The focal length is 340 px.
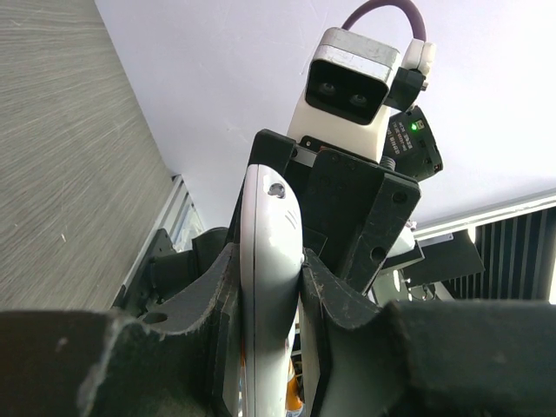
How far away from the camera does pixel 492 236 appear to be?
2.763m

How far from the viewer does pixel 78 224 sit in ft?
1.175

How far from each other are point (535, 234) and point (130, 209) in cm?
273.8

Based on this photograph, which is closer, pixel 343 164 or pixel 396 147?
pixel 343 164

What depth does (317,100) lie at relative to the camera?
0.637ft

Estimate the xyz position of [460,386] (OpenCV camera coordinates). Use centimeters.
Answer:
(1.6, 1.5, 2.9)

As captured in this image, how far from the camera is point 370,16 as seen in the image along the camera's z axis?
0.604 m

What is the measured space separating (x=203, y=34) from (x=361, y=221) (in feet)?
1.777

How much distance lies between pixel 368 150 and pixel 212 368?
0.527ft

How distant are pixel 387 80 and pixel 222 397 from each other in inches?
6.00

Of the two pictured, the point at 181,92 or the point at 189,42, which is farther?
the point at 181,92

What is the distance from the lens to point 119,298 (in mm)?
395

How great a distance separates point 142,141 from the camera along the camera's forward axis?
58.5 cm

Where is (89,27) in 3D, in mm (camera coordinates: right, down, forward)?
(-278, -270, 496)

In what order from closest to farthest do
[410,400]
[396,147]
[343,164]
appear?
[410,400] < [343,164] < [396,147]

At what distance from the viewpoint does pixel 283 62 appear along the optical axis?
0.629 m

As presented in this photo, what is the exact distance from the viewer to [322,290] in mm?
93
